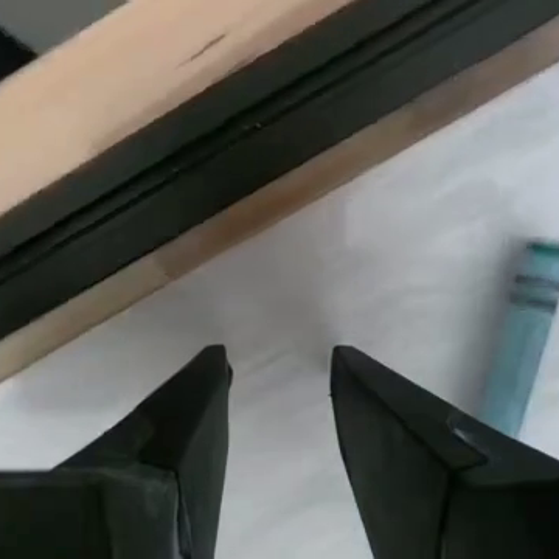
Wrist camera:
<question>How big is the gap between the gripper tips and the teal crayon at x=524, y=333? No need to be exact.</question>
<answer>The fingertips are 0.06 metres from the teal crayon at x=524, y=333.</answer>
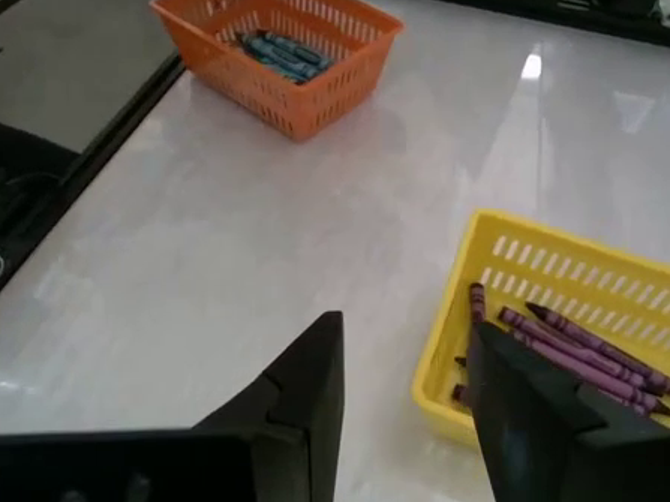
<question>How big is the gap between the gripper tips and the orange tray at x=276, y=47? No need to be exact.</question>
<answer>The fingertips are 0.37 metres from the orange tray at x=276, y=47.</answer>
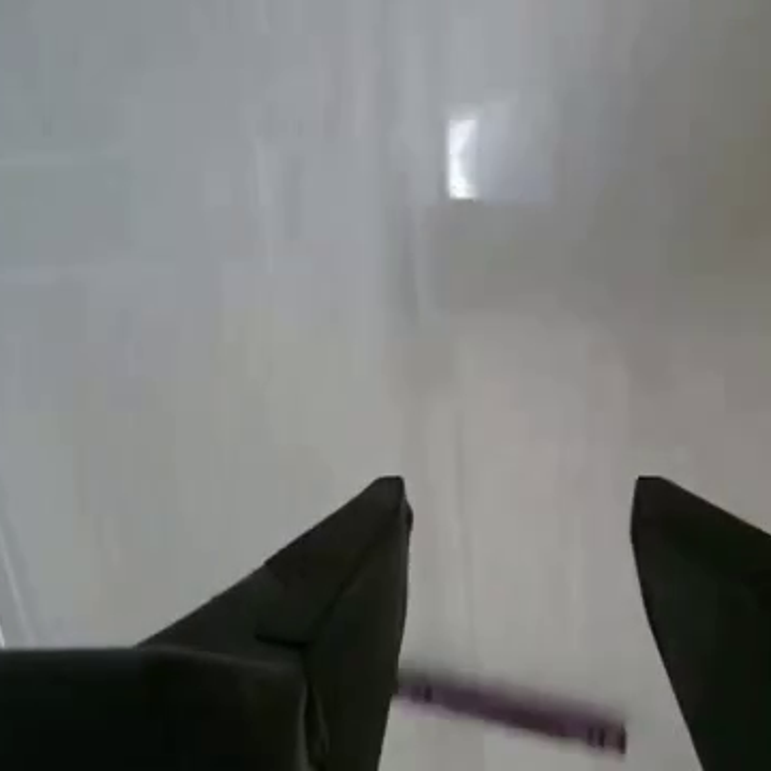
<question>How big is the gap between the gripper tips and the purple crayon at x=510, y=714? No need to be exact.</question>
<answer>The fingertips are 0.15 metres from the purple crayon at x=510, y=714.</answer>
